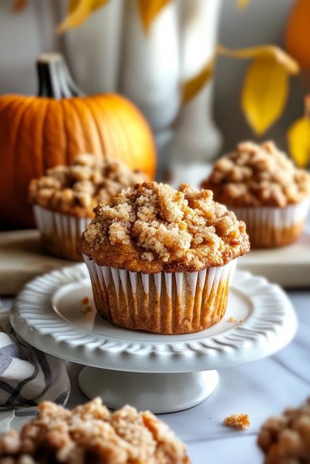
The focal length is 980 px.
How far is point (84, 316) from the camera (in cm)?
49.4
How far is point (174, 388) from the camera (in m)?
0.468
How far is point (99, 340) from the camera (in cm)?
46.2
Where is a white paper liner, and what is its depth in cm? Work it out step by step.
Location: (163, 284)
Endpoints: (93, 290), (228, 287)
Span in the image = √((228 − 93)² + (290 − 287)²) = 135 px
Real span ≈ 6.6 cm
Depth = focal length × real span / span in the image = 980 × 6.6 / 135 = 47.9 cm
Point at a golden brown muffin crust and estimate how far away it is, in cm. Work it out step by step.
Location: (163, 230)
Endpoints: (84, 233), (244, 230)
Span in the image = √((244 − 84)² + (233 − 230)²) = 160 px
Real span ≈ 7.7 cm
Depth = focal length × real span / span in the image = 980 × 7.7 / 160 = 47.2 cm
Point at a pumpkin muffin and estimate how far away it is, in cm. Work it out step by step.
Location: (163, 258)
Endpoints: (89, 272), (248, 242)
Span in the image = √((248 − 89)² + (272 − 242)²) = 162 px
Real span ≈ 7.8 cm
Depth = focal length × real span / span in the image = 980 × 7.8 / 162 = 47.2 cm
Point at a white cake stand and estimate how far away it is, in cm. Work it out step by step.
Location: (146, 352)
Endpoints: (17, 332), (286, 344)
Span in the image = √((286 − 17)² + (344 − 332)²) = 269 px
Real span ≈ 13.0 cm
Depth = focal length × real span / span in the image = 980 × 13.0 / 269 = 47.4 cm
